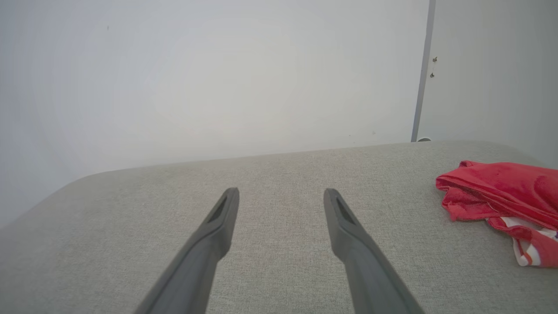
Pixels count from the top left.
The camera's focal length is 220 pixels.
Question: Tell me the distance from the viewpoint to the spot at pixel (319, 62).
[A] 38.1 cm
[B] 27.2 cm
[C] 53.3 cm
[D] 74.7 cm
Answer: C

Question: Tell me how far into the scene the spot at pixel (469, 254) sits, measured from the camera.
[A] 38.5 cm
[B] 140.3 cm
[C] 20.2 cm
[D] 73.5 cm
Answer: C

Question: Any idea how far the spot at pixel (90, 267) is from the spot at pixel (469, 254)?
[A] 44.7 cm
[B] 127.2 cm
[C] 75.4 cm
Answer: A

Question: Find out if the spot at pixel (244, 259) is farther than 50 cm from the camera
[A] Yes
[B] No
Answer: B

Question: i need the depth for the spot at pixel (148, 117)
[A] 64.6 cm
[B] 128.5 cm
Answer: A

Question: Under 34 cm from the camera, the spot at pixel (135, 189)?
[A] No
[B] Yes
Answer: A

